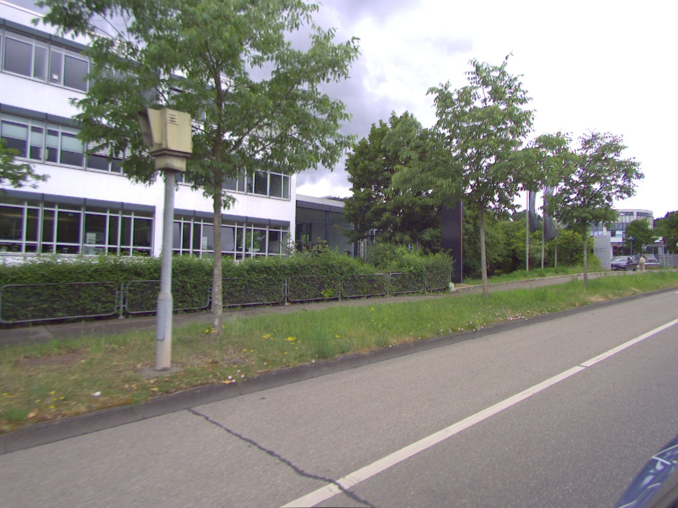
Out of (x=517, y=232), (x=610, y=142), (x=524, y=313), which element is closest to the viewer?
(x=524, y=313)

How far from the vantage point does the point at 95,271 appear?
1003 cm

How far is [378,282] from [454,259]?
523 cm

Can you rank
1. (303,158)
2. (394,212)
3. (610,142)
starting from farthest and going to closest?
(394,212), (610,142), (303,158)

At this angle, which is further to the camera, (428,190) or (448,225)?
(448,225)

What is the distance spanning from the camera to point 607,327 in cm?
877

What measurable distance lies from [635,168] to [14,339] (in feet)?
64.9

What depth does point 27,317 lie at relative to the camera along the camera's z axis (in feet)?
30.0

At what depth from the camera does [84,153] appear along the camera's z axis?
20.6ft

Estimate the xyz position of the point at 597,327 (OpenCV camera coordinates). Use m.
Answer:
(5.27, 1.45, 8.75)

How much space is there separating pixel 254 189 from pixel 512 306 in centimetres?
1997

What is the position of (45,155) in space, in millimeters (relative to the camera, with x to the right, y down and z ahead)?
(-13832, -4454, 19402)

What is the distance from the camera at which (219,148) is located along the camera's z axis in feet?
21.9

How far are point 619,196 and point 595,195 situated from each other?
3.67 feet

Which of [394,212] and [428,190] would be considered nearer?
[428,190]

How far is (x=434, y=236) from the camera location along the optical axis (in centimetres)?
2339

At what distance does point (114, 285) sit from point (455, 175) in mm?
9554

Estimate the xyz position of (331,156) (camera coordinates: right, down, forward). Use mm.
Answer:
(-136, -1652, 7381)

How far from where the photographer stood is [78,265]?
9.80m

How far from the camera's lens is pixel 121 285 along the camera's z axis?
10810 mm

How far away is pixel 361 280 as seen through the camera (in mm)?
16080

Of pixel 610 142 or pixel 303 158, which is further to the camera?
pixel 610 142

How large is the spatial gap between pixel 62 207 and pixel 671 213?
3304 inches
